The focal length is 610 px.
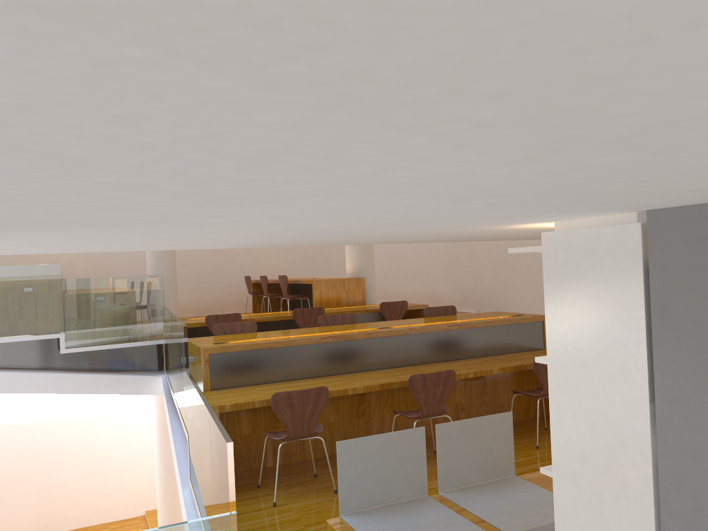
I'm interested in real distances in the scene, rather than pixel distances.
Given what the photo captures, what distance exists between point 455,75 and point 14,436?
11.4m

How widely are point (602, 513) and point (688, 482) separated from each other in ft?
0.99

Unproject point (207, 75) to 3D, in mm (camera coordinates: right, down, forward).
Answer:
(-76, -98, 318)

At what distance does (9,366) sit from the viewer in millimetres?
6735

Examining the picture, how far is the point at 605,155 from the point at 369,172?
245 millimetres

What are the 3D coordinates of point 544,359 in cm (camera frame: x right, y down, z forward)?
(56, 27, 179)

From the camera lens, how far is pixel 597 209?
1345 mm

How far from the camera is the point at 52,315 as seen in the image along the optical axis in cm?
674

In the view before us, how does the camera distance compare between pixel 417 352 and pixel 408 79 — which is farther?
pixel 417 352

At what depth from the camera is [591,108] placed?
43cm

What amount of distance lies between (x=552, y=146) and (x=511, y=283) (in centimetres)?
804

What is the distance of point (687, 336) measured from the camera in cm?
136

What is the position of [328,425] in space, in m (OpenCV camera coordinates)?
(-0.20, 1.24, 4.74)

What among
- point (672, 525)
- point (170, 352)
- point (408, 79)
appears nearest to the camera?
point (408, 79)

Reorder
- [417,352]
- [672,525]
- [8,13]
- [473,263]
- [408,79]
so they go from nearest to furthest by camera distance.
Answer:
[8,13], [408,79], [672,525], [417,352], [473,263]

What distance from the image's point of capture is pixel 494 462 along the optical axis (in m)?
3.09

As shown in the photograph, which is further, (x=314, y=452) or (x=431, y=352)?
(x=431, y=352)

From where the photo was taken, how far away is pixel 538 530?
2.54 metres

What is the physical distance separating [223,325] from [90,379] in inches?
98.1

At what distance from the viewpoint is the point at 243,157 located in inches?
21.6

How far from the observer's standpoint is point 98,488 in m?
10.3

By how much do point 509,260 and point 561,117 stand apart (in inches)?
321

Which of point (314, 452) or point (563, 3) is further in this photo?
point (314, 452)
